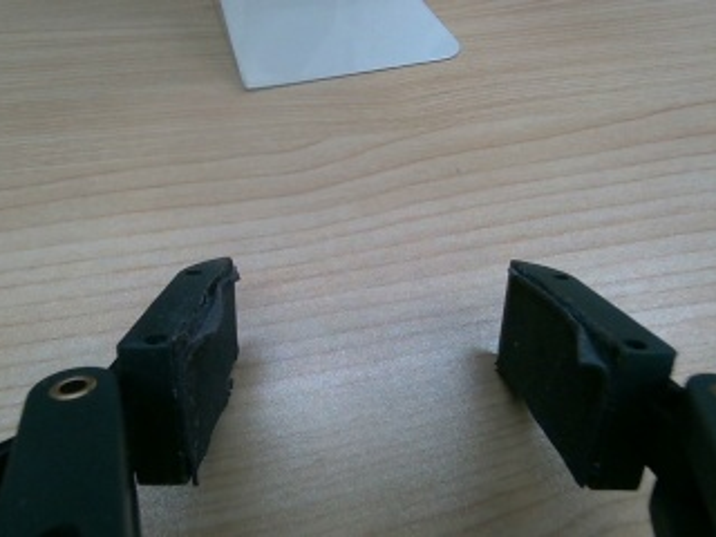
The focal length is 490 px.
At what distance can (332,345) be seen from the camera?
11.1 cm

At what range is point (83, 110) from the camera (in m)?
0.155

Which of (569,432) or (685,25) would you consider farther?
(685,25)

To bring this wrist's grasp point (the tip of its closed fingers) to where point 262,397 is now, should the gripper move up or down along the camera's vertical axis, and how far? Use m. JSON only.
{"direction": "down", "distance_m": 0.020}

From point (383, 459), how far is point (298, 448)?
0.056 ft

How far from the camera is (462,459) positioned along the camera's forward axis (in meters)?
0.097

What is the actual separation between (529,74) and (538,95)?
0.49 inches

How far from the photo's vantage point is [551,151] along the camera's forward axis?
155mm

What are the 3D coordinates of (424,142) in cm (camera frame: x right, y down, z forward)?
(2.0, -4.0, 15.4)

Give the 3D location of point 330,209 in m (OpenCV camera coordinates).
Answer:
(-0.008, -0.016, 0.135)

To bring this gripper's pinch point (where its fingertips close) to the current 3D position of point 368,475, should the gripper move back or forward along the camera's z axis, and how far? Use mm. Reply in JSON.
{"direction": "back", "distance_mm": 20}

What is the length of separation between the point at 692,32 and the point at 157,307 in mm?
233

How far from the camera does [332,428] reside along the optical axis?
3.91 inches

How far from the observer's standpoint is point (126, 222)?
128 millimetres

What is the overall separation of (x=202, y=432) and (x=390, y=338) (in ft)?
0.167

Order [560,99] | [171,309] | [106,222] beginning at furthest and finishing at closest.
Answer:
[560,99] > [106,222] > [171,309]

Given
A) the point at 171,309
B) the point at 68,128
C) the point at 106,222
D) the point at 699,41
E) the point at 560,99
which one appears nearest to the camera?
the point at 171,309

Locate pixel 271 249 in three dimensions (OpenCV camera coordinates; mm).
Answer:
(-23, -5, 126)

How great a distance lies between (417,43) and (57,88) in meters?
0.133

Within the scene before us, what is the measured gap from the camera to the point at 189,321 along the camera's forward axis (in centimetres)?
7.1

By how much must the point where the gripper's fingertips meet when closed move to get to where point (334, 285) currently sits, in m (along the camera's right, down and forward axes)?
(-0.007, -0.003, 0.006)

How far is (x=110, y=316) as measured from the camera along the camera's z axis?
0.111 m

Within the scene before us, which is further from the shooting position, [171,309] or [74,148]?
[74,148]

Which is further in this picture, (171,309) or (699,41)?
(699,41)

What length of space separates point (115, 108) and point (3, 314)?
0.080 m

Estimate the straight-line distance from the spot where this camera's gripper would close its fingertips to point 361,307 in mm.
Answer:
4

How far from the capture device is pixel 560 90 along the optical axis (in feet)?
0.574
